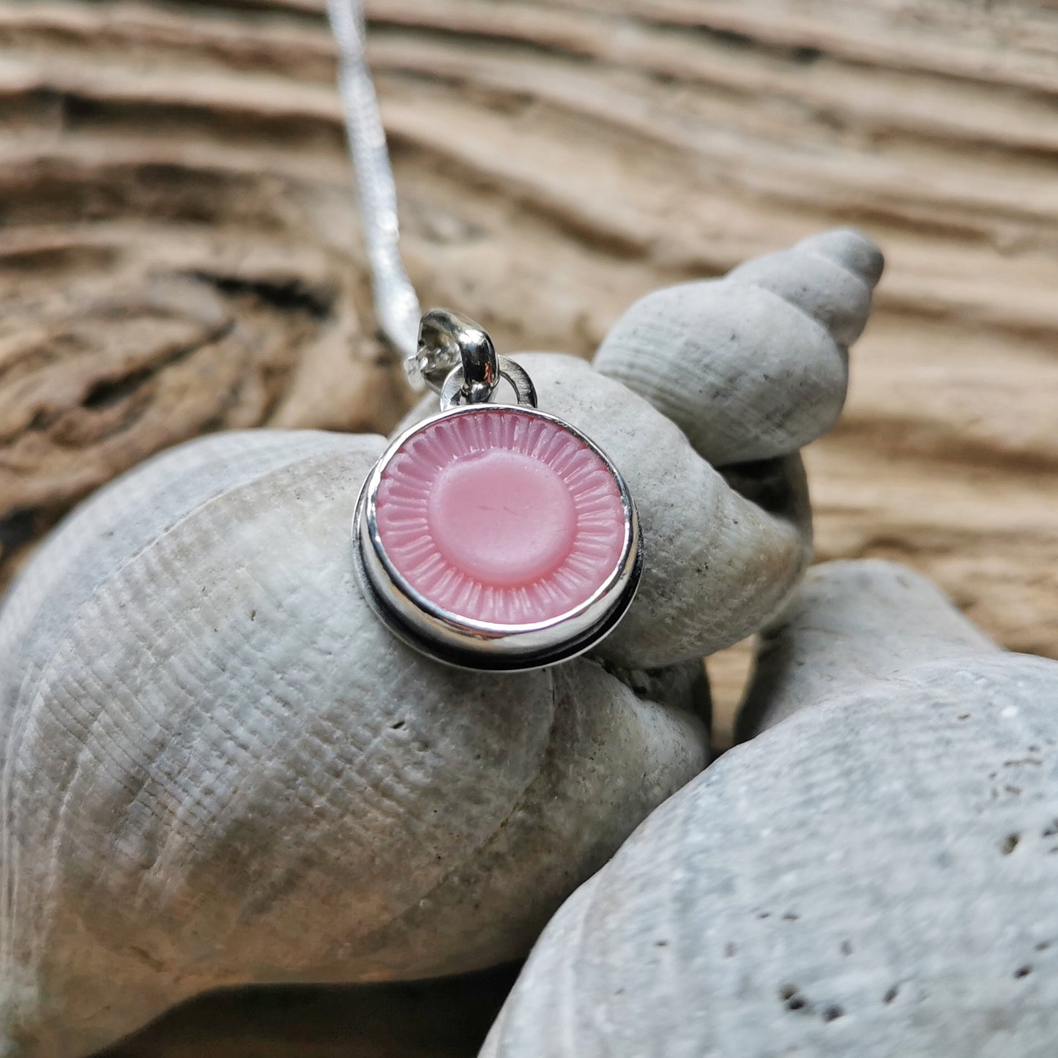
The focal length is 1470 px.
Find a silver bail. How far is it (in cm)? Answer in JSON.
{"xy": [455, 354], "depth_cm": 9.1}
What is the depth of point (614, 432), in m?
0.088
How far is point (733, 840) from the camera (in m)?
0.075
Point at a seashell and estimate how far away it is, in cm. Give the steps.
Position in the image: (753, 347)
Edges: (649, 400), (879, 275)
Apparent size = sqrt((879 - 649)**2 + (400 - 275)**2) = 262 px
Actual size ~ 1.7 cm
Distance from the camera = focal length * actual size / apparent size = 1470 * 1.7 / 262 = 9.5 cm
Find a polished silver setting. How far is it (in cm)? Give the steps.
Position in the image: (484, 634)
Edges: (356, 568), (627, 606)
Apparent size = sqrt((627 - 356)**2 + (606 - 568)**2) = 274 px
Actual size ~ 1.4 cm
Distance from the camera = focal length * actual size / apparent size = 1470 * 1.4 / 274 = 7.5 cm
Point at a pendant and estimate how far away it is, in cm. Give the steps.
Position in the image: (493, 518)
Edges: (433, 309), (537, 668)
Apparent size = sqrt((537 - 433)**2 + (668 - 309)**2) = 374 px
Actual size ~ 2.0 cm
Distance from the camera = focal length * actual size / apparent size = 1470 * 2.0 / 374 = 7.9 cm
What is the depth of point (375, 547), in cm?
7.8
